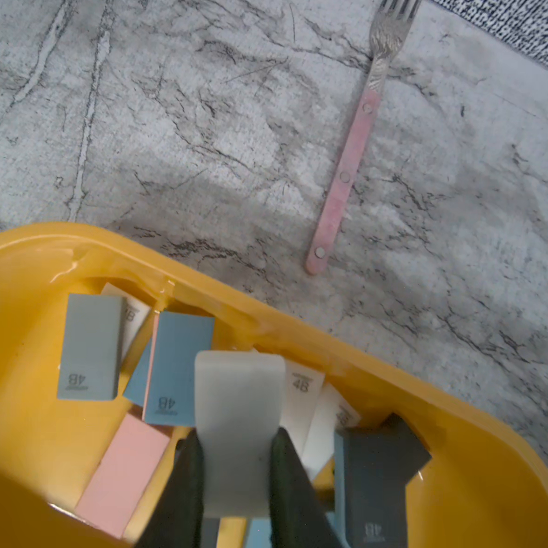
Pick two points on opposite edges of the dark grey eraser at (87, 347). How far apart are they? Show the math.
True size: about 2.6 cm
Edge pixels: (63, 345), (120, 350)
Size in the image = sqrt((120 - 63)^2 + (350 - 345)^2) = 57 px
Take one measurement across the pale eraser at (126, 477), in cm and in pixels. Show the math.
True size: about 2.4 cm
Edge pixels: (99, 463), (145, 488)
Size in the image = sqrt((145 - 99)^2 + (488 - 463)^2) = 52 px
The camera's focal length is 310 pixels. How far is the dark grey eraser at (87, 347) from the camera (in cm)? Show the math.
Depth = focal length * true size / size in the image = 310 * 2.6 / 57 = 14.1 cm
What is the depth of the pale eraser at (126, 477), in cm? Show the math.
Depth = focal length * true size / size in the image = 310 * 2.4 / 52 = 14.3 cm
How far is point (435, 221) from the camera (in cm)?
20.0
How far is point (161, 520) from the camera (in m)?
0.06
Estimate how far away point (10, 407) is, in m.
0.15
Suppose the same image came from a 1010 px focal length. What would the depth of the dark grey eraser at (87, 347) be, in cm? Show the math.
Depth = focal length * true size / size in the image = 1010 * 2.6 / 57 = 46.1 cm
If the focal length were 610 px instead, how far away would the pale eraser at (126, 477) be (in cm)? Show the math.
Depth = focal length * true size / size in the image = 610 * 2.4 / 52 = 28.2 cm
